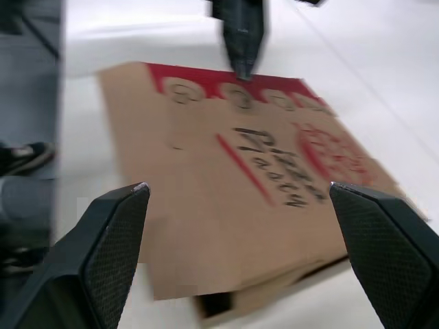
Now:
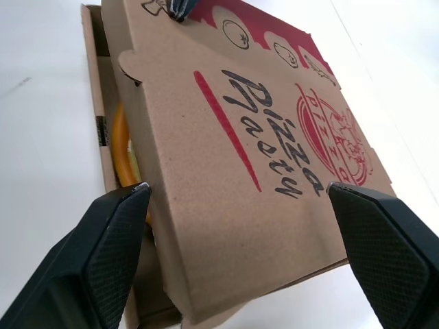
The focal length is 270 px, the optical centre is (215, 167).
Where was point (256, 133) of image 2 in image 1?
[265, 167]
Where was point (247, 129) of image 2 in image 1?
[258, 165]
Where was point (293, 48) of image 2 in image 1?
[287, 95]
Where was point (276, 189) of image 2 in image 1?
[285, 203]
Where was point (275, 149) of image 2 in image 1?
[282, 175]
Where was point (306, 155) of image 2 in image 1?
[308, 176]
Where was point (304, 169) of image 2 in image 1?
[307, 186]
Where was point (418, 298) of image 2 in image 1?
on the gripper
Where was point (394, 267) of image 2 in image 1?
on the gripper
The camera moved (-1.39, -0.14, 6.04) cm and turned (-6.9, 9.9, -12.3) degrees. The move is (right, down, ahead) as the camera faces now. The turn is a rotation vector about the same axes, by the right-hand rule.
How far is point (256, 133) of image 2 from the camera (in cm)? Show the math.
Match in image 1: (265, 167)
Lens distortion: small
Corrected for the turn = (265, 167) rotated by (6.9, -9.9, 12.3) degrees = (221, 140)
Disparity in x = 221 - 256 = -35 px
Pixels from centre = 221 - 215 = 6 px
Depth = (focal length * move right - pixels from centre * move ahead) / disparity = (270 * (-1.39) - 6 * 6.04) / (-35) = (-375.3 - 36.24) / (-35) = -411.54 / (-35) = 11.8 cm
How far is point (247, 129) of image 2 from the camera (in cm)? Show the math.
Match in image 1: (258, 165)
Lens distortion: small
Corrected for the turn = (258, 165) rotated by (6.9, -9.9, 12.3) degrees = (214, 137)
Disparity in x = 214 - 247 = -33 px
Pixels from centre = 214 - 215 = -1 px
Depth = (focal length * move right - pixels from centre * move ahead) / disparity = (270 * (-1.39) - (-1) * 6.04) / (-33) = (-375.3 - (-6.04)) / (-33) = -369.26 / (-33) = 11.2 cm
